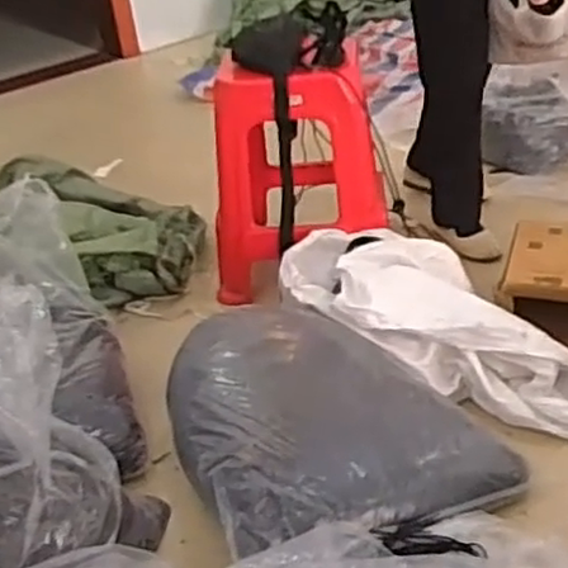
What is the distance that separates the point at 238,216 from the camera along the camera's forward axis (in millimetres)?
1849

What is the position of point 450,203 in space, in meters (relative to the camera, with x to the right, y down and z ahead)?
(0.410, -0.189, 2.075)

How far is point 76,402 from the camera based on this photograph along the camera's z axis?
1.354 metres

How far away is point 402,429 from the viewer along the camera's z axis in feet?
4.092

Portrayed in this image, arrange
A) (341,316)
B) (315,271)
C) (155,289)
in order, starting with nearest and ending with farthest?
(341,316) < (315,271) < (155,289)

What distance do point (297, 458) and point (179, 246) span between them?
0.982 metres

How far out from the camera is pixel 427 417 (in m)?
1.279

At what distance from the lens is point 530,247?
5.763 feet

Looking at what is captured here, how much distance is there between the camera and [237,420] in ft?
4.119

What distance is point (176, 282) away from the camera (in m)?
1.988

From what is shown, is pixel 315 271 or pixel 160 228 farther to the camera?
pixel 160 228

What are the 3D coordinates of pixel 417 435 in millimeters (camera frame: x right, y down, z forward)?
(207, 235, 1248)

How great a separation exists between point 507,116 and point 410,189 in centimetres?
41.8

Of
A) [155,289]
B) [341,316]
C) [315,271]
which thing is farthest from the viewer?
[155,289]

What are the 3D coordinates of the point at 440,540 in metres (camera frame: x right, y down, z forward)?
(0.222, 0.364, 1.123)

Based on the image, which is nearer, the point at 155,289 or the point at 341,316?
the point at 341,316

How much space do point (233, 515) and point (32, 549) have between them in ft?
0.905

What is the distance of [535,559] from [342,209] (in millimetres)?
987

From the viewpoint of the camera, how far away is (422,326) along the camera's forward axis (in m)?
1.477

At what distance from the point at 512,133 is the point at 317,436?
4.834 ft

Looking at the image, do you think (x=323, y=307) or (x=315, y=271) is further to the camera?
(x=315, y=271)

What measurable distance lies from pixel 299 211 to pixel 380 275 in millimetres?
963

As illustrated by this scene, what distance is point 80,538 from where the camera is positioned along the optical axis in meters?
1.083
